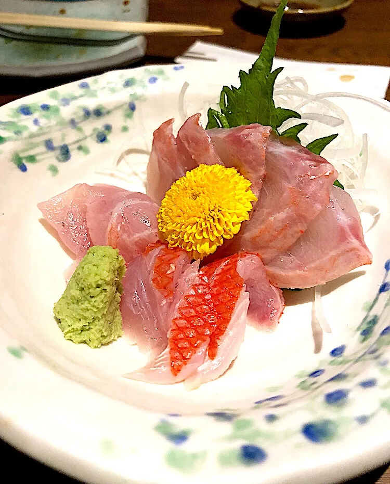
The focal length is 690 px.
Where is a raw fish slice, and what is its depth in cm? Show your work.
Location: (207, 324)
Edges: (165, 381), (256, 255)
Span in pixels = √((256 − 165)² + (381 − 255)²) = 155 px
Real span ≈ 5.7 cm
Depth = focal length × real span / span in pixels = 690 × 5.7 / 155 = 25.4 cm
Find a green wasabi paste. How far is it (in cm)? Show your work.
Location: (93, 298)
Edges: (82, 342), (106, 245)
Span in pixels = √((106 − 82)² + (342 − 245)²) = 100 px
Real span ≈ 3.6 cm
Depth = focal length × real span / span in pixels = 690 × 3.6 / 100 = 24.8 cm
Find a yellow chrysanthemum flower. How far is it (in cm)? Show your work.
Location: (205, 209)
Edges: (164, 240), (243, 177)
Span in pixels = √((243 − 164)² + (240 − 177)²) = 101 px
Real span ≈ 3.9 cm
Depth = focal length × real span / span in pixels = 690 × 3.9 / 101 = 26.6 cm
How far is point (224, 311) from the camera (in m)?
0.26
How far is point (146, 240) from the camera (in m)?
0.28
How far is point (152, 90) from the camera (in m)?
0.35
